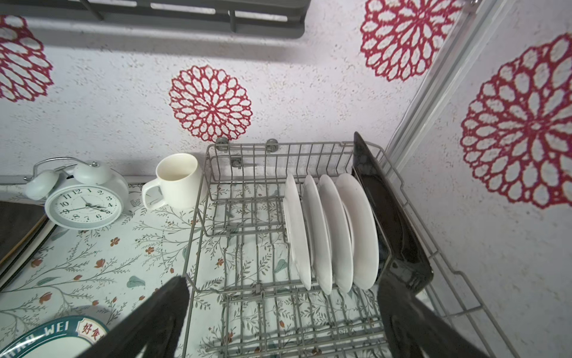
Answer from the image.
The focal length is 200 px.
### What's the left-right separation from the fingertips to the black-backed square plate at (389, 217)? Answer in inches. Format: JSON Positive means left.
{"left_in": -5}

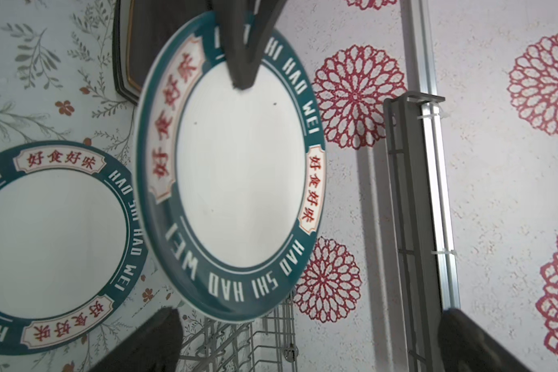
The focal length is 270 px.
### What's the left-right separation from the fingertips to the raised plate at (241, 167)? Answer in inches. Format: JSON Positive means left.
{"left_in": 2}

